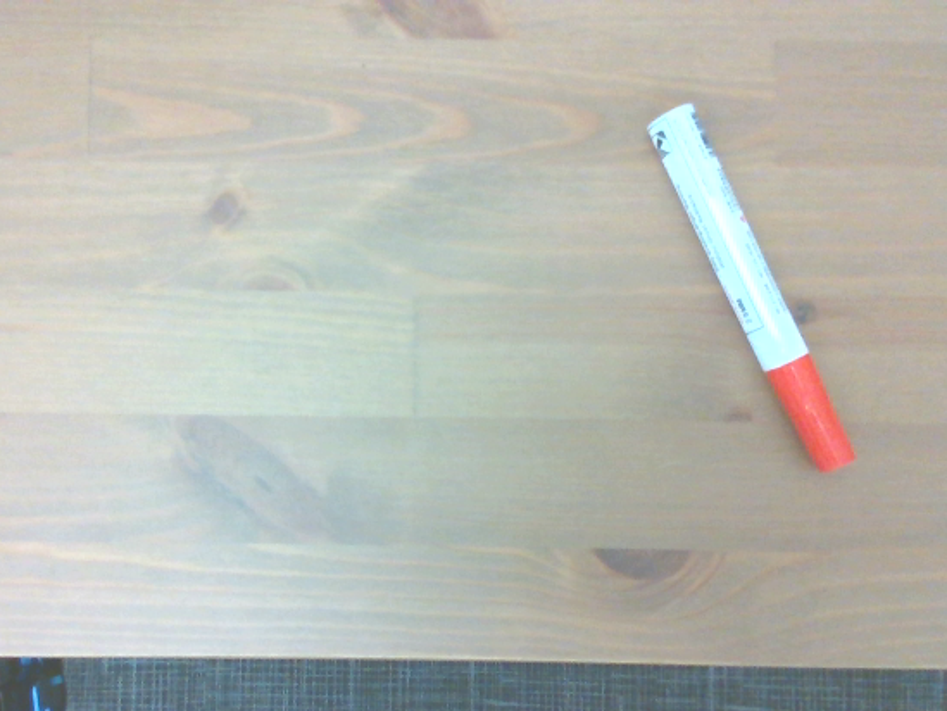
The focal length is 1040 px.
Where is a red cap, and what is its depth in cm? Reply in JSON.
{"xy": [799, 387], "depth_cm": 35.5}
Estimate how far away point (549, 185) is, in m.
0.372
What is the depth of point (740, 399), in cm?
36.8
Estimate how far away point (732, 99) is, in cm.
37.3
